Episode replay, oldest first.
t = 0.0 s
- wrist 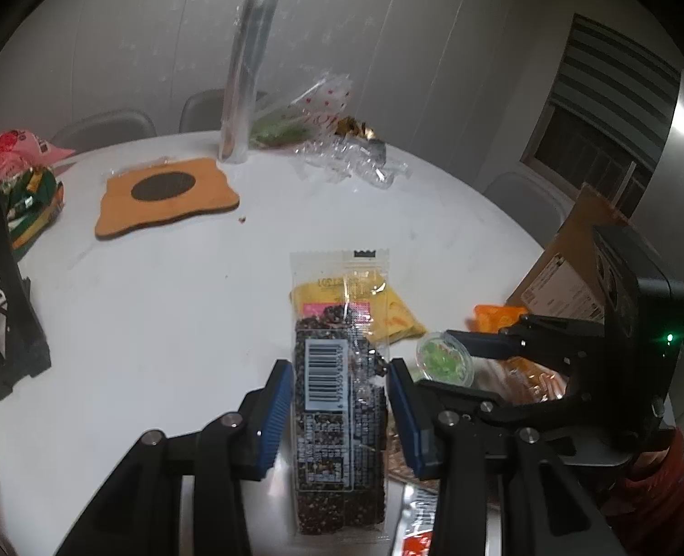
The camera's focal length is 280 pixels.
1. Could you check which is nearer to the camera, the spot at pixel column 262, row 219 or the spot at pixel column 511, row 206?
the spot at pixel column 262, row 219
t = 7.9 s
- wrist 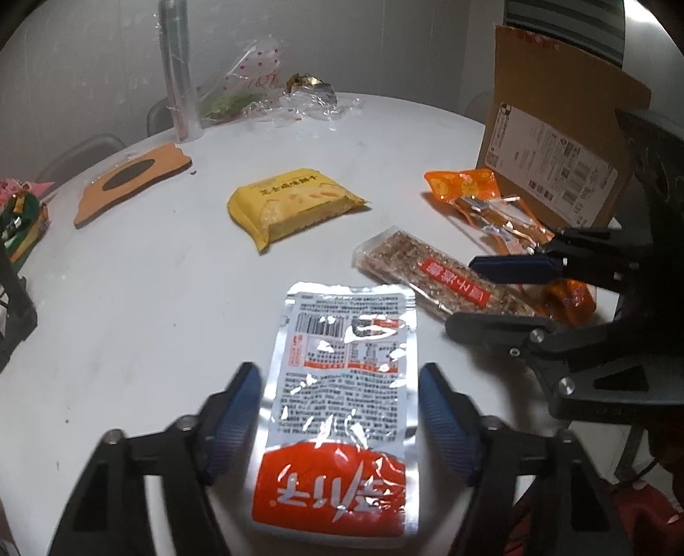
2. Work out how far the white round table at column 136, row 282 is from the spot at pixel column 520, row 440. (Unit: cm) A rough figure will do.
24 cm
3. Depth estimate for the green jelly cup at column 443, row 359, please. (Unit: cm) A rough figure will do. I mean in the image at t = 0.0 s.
17 cm
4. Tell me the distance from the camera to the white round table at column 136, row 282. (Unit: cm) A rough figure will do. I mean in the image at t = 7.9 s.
17 cm
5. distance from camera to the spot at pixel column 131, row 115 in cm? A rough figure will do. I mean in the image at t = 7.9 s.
67 cm
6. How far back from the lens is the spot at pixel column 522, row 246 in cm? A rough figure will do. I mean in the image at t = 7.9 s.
18 cm
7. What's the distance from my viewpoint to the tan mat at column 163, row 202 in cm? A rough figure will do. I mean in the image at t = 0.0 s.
28 cm
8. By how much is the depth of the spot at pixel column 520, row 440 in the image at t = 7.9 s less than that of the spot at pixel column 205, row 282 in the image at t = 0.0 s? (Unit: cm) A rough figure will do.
16 cm
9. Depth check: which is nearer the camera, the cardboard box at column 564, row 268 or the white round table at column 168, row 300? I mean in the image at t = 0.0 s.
the white round table
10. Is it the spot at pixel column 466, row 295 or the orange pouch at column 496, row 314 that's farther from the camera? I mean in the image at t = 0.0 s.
the spot at pixel column 466, row 295
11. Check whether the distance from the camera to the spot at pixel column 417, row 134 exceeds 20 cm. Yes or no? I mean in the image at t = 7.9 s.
yes
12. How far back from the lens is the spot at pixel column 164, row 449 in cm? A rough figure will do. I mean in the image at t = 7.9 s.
6 cm
